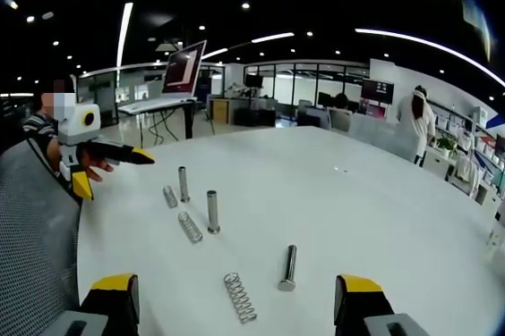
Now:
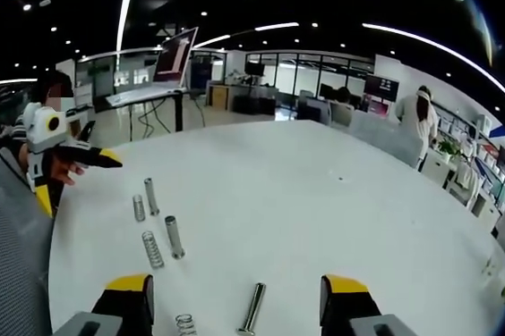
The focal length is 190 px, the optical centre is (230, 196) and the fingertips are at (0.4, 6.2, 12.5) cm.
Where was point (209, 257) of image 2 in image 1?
[243, 230]
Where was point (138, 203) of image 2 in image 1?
[168, 193]
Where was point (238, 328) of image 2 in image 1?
[280, 281]
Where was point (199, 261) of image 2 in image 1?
[233, 235]
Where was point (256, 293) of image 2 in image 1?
[290, 252]
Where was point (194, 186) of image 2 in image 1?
[217, 179]
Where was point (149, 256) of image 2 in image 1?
[186, 234]
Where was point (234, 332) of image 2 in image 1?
[274, 288]
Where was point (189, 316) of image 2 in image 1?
[236, 275]
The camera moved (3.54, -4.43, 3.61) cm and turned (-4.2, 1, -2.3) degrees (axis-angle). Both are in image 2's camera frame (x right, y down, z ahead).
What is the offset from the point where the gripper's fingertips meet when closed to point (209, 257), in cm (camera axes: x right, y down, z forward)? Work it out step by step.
In image 1: (243, 230)
Lens distortion: small
With the camera's turn undone = (243, 230) rotated by (4.2, -1, 2.3) degrees = (238, 216)
Disparity in y = 216 − 257 = -41 px
Pixels from centre = 216 − 196 = 20 px
Depth = (focal length × move down − pixels from centre × move ahead) ÷ disparity = (190 × (-4.43) − 20 × 3.61) ÷ (-41) = (-841.7 − 72.2) ÷ (-41) = -913.9 ÷ (-41) = 22.3 cm
Right of the camera ≈ -2.5 cm
Down from the camera ≈ 7.5 cm
Offset = (right, down, depth) − fingertips = (-2.5, 7.5, 22.3) − (0.4, 6.2, 12.5) = (-2.9, 1.3, 9.8) cm
Between the fingers? no
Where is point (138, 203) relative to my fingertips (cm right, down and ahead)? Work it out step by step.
In image 1: (168, 193)
Lens distortion: small
With the camera's turn undone = (168, 193) rotated by (4.2, -1, 2.3) degrees = (164, 176)
Disparity in y = 176 − 203 = -27 px
Pixels from centre = 176 − 196 = -20 px
Depth = (focal length × move down − pixels from centre × move ahead) ÷ disparity = (190 × (-4.43) − (-20) × 3.61) ÷ (-27) = (-841.7 − (-72.2)) ÷ (-27) = -769.5 ÷ (-27) = 28.5 cm
Right of the camera ≈ -15.0 cm
Down from the camera ≈ 1.1 cm
Offset = (right, down, depth) − fingertips = (-15.0, 1.1, 28.5) − (0.4, 6.2, 12.5) = (-15.4, -5.1, 16.0) cm
Between the fingers? no
